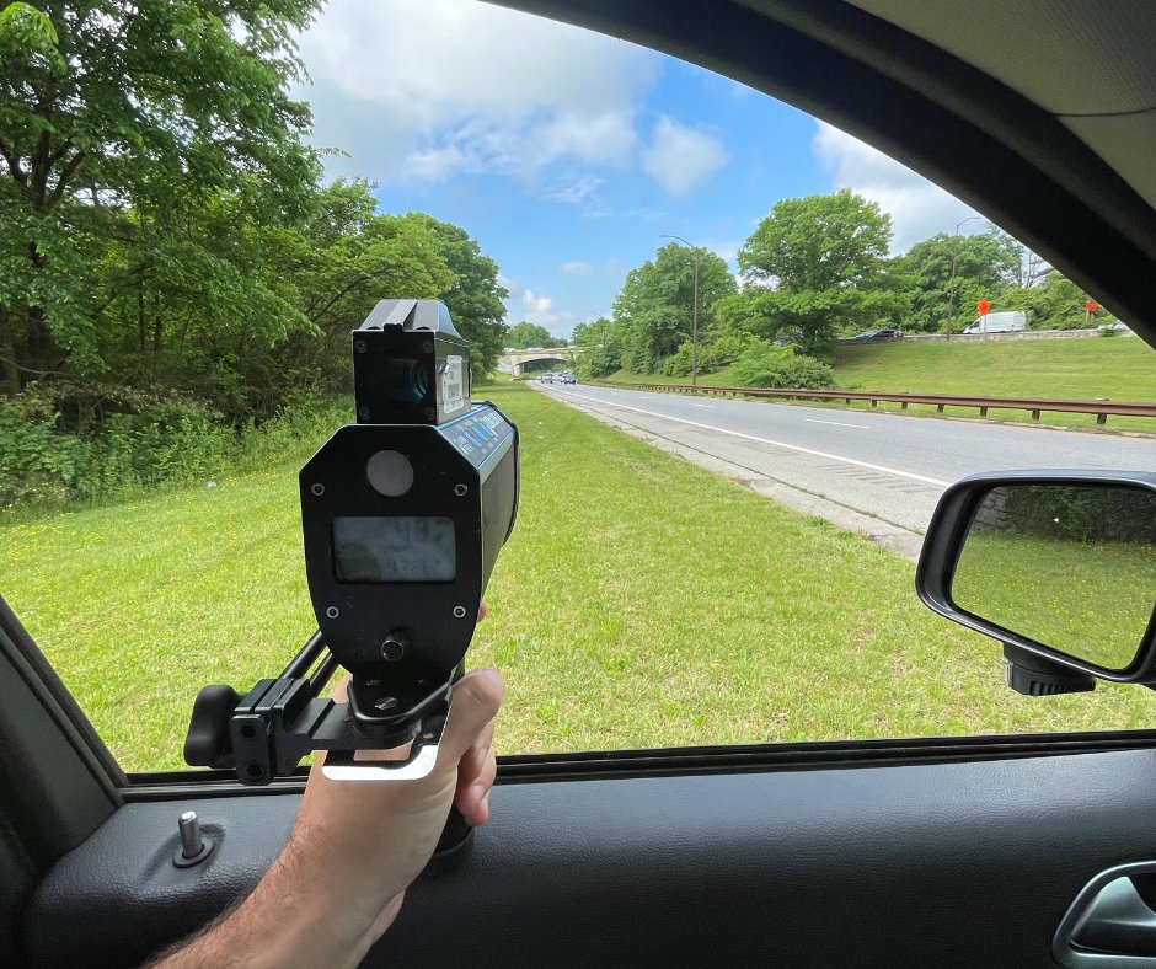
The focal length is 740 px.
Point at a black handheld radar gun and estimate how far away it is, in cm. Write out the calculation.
Location: (384, 566)
Edges: (292, 772), (447, 311)
Span in pixels = √((447 − 292)² + (772 − 311)²) = 486 px
Actual span ≈ 25.0 cm
Distance = focal length × actual span / span in pixels = 740 × 25.0 / 486 = 38.1 cm
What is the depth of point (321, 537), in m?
0.377
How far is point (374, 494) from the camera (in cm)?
37.0
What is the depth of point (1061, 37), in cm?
51.9
